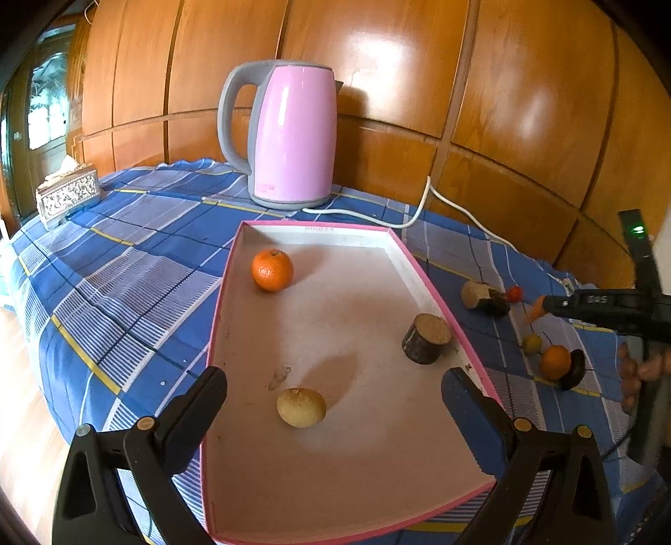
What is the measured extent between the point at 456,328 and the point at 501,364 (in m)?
0.086

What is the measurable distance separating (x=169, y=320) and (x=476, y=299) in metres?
0.318

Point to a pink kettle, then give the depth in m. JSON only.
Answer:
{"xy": [294, 134], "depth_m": 0.320}

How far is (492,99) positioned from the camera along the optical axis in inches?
12.86

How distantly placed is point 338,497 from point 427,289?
195 mm

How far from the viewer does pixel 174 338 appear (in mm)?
178

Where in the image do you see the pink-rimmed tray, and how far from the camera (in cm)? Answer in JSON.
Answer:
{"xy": [363, 300], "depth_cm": 24.8}

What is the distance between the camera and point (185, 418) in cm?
6.7

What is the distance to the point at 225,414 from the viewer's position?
0.467 feet

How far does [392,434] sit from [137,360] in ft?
0.644

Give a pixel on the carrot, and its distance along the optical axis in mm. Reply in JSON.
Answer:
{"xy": [534, 312], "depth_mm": 235}

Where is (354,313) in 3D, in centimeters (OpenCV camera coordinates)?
(1.9, 1.9, 23.3)

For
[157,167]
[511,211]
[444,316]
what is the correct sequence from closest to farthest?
[444,316], [511,211], [157,167]

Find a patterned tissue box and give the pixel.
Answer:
[69,195]

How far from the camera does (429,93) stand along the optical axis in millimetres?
370

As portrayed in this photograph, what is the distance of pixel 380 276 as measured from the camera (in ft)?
0.928

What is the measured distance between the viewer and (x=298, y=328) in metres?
0.209

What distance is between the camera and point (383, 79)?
37.8 centimetres

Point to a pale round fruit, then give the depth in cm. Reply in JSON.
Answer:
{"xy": [301, 408], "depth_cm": 13.5}

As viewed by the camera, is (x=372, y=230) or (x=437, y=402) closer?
(x=437, y=402)

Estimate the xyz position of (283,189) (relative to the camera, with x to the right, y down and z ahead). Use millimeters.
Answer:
(-76, -157, 368)

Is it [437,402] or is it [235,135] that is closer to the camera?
[437,402]
